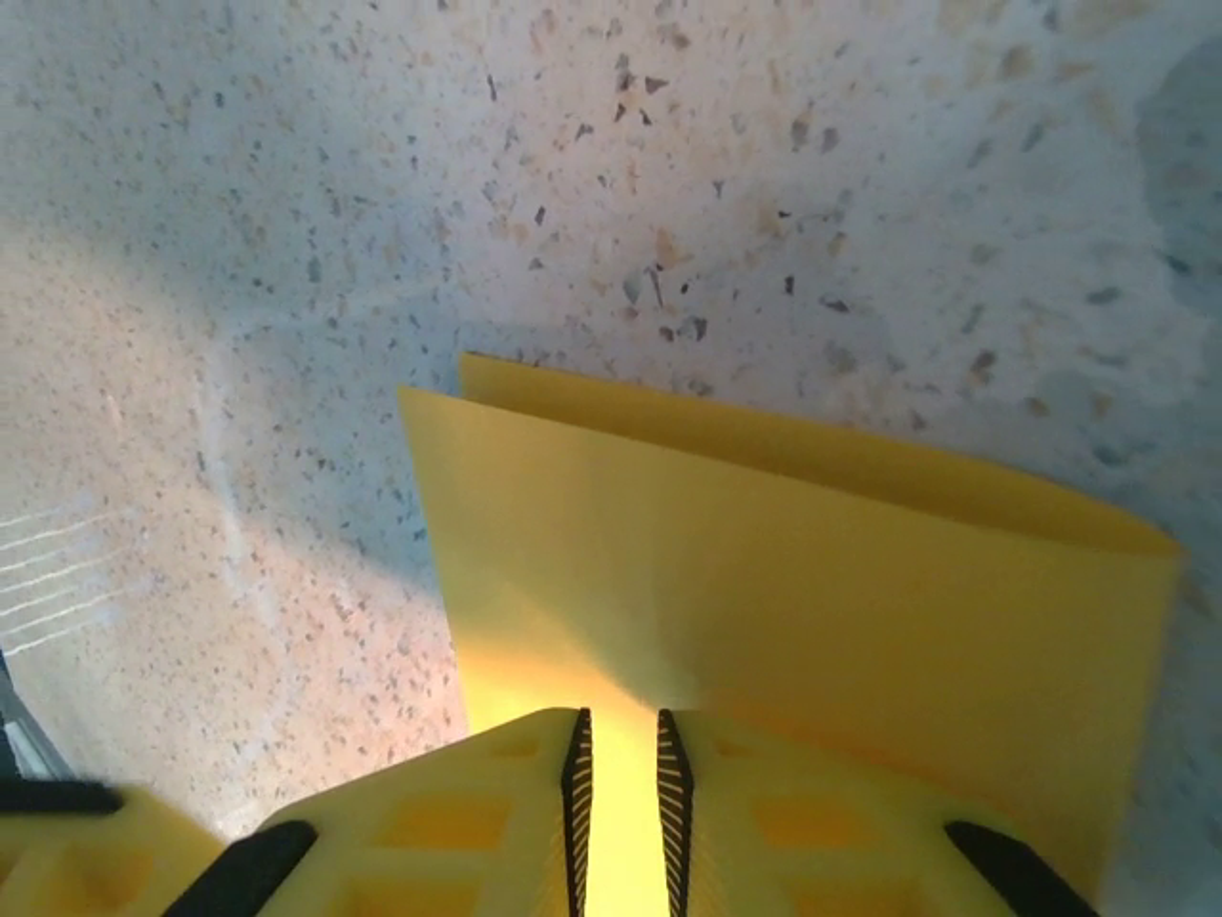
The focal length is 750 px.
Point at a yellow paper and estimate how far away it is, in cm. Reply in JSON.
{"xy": [940, 616], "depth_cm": 7.0}
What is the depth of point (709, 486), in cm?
8.3
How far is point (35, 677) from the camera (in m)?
0.465
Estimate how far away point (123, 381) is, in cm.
21.3
